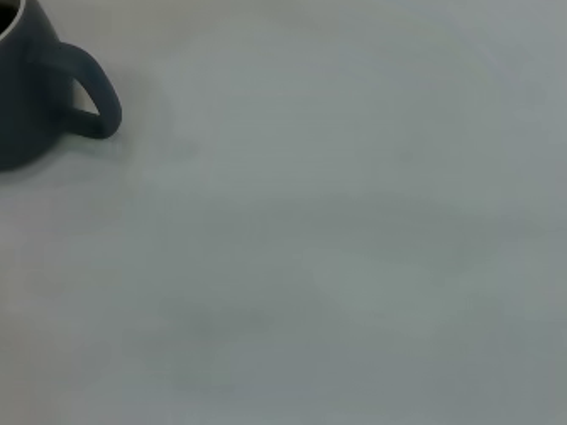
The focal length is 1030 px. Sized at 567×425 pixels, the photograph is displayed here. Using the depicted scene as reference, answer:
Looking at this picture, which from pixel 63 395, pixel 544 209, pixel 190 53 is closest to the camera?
pixel 63 395

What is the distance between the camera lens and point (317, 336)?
0.522 m

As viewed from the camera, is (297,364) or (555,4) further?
(555,4)

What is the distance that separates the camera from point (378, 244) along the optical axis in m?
0.552

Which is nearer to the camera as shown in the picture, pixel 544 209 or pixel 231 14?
pixel 544 209

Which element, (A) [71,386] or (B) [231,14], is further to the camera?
(B) [231,14]

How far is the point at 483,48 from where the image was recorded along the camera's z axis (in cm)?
62.8

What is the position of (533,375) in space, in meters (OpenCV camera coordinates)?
(0.125, 0.081, 0.507)

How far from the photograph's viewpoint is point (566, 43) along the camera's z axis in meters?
0.628

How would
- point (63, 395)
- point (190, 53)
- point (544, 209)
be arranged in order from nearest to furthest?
point (63, 395) → point (544, 209) → point (190, 53)

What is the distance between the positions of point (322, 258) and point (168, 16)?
198 millimetres

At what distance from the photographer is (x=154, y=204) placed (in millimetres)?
570

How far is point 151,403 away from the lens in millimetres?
503

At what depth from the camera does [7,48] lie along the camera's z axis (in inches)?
20.52

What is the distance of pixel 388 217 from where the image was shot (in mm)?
561

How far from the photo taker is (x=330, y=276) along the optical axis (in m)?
0.541

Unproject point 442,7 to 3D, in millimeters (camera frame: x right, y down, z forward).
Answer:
(99, -127, 647)

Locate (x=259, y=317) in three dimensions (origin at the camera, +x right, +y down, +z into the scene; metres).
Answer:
(-0.012, 0.054, 0.528)

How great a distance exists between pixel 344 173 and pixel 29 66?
0.175 metres

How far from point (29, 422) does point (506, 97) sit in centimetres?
32.3

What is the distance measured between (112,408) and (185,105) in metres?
0.192

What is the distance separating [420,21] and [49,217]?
25.4 centimetres
